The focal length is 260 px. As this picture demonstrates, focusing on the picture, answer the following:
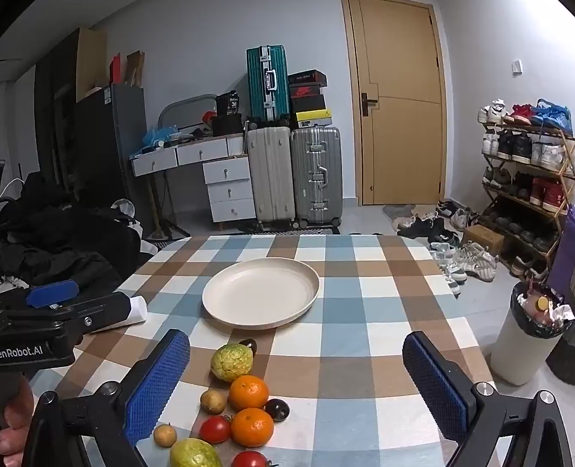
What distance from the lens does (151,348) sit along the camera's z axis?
340mm

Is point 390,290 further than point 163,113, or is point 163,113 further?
point 163,113

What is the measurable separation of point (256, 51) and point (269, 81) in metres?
0.29

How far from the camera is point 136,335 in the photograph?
1.202 feet

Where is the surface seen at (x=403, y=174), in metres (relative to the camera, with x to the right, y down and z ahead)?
(1.158, -0.616, 2.376)

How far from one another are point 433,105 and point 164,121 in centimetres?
262.6

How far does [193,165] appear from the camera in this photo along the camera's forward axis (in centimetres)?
225.8

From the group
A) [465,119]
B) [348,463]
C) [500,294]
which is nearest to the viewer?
[348,463]

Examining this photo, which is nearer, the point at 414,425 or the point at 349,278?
the point at 414,425

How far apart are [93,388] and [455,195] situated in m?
2.84

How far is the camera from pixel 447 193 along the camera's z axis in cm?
233.0

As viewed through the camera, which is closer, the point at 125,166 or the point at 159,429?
the point at 159,429

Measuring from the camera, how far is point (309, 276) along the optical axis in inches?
18.41

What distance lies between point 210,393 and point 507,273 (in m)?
1.74

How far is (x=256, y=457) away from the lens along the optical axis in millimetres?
167

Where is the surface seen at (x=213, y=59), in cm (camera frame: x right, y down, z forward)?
(-70.5, -166.4, 197.4)

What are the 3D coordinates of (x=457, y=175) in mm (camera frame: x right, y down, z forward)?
(1657, -623, 2105)

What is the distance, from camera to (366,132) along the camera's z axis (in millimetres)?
2233

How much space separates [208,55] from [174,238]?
5.802ft

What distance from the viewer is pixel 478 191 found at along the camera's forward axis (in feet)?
5.92

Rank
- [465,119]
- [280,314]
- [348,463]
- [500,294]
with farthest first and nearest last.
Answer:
[465,119] → [500,294] → [280,314] → [348,463]

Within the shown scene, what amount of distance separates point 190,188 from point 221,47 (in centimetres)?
143.5

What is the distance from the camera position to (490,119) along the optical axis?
1.21 metres
